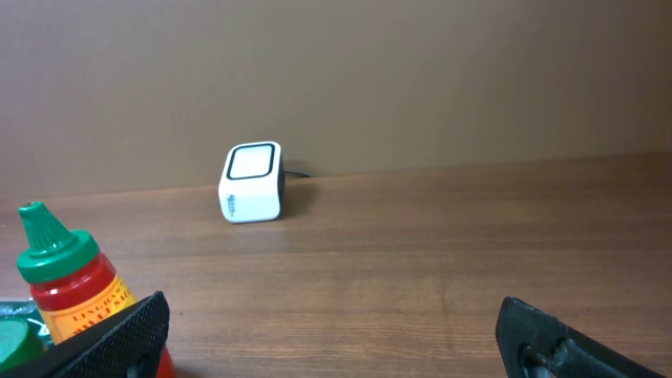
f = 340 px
Input: Does dragging the green cap at (x=61, y=251) leftward take it away from the middle of the image?
A: no
B: yes
Output: B
Input: If objects in the photo were listed from top to bottom, which of the green packet at (x=24, y=308) or the green cap at (x=61, y=251) would come earlier?
A: the green cap
B: the green packet
Output: A
Input: Dragging the green cap at (x=61, y=251) to the left in the image: toward the centre or away from the centre?
A: toward the centre
B: away from the centre
Output: B
Input: With scissors working down from the picture's top, which of the green cap at (x=61, y=251) or the green packet at (x=24, y=308) do they reach first?
A: the green packet
B: the green cap
Output: B
